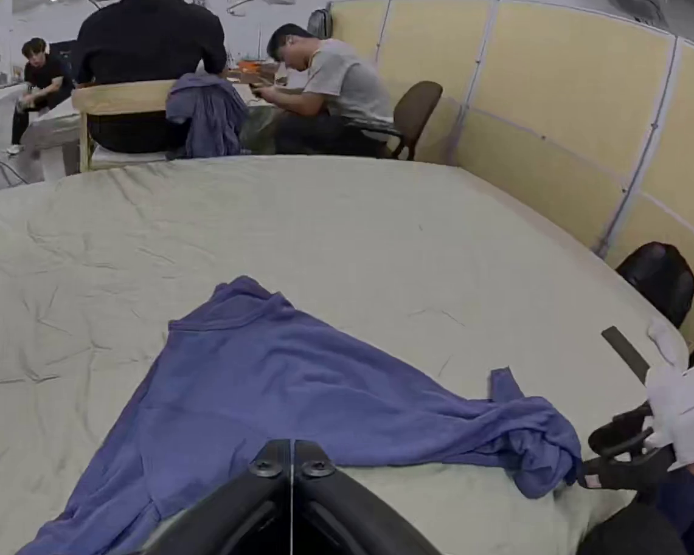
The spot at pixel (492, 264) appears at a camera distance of 72.9 cm.
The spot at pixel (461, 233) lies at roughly 81.9 cm from the camera.
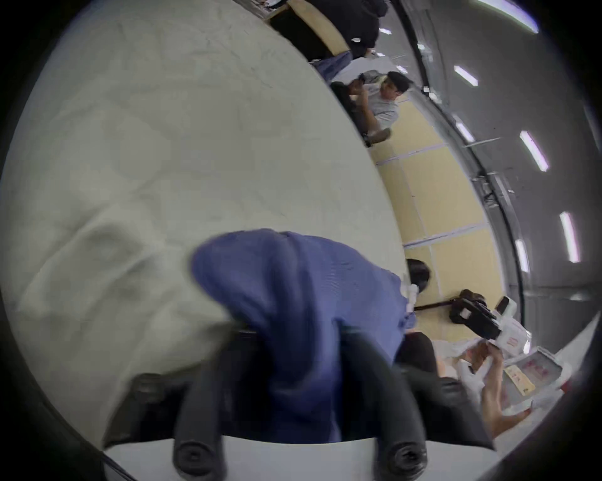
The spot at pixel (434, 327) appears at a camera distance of 121.0 cm.
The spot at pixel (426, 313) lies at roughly 128.5 cm from the camera.
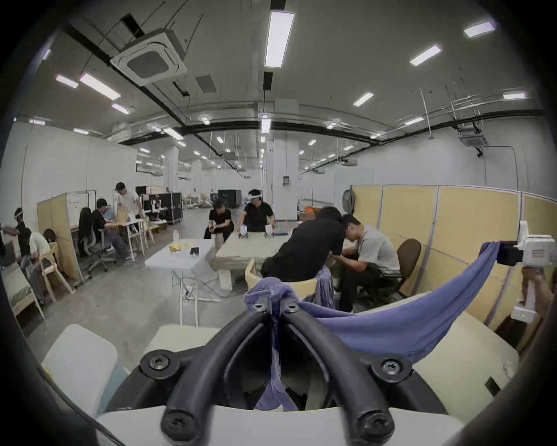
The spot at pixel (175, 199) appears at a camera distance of 549.9 cm.
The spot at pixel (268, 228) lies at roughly 262.9 cm from the camera.
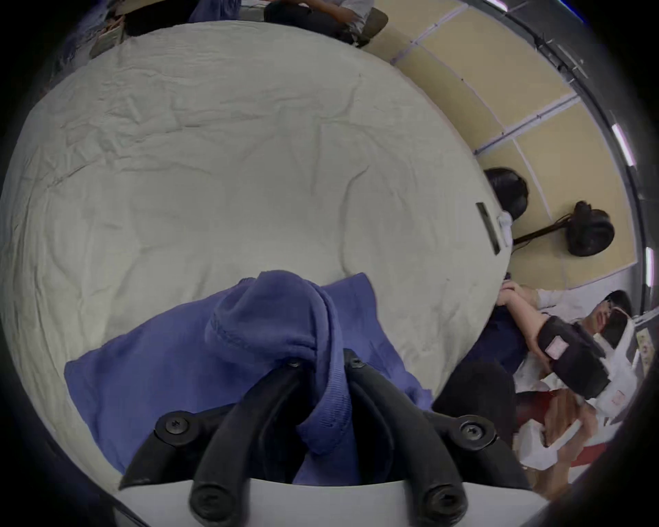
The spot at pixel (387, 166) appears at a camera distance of 25.3 cm.
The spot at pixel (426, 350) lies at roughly 20.0 cm from the camera.
